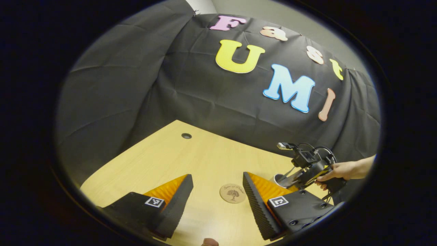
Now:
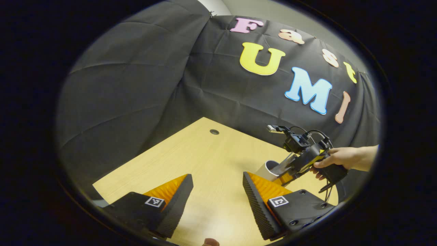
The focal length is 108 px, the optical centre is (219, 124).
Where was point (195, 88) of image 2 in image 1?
[169, 89]
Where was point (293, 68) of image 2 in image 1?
[273, 65]
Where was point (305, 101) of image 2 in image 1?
[285, 100]
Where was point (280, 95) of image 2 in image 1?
[258, 94]
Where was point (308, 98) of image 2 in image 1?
[288, 96]
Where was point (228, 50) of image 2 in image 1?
[205, 48]
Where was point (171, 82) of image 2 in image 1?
[145, 84]
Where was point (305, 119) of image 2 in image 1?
[285, 118]
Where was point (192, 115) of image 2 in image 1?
[165, 118]
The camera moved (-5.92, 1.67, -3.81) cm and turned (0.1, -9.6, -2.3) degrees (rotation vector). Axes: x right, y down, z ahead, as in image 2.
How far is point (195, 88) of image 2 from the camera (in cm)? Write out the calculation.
Match in image 1: (169, 89)
Lens distortion: too large to triangulate
Depth by eye ≈ 93.6 cm
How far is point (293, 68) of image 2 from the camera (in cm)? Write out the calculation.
Match in image 1: (273, 65)
Lens distortion: too large to triangulate
Depth by eye ≈ 64.2 cm
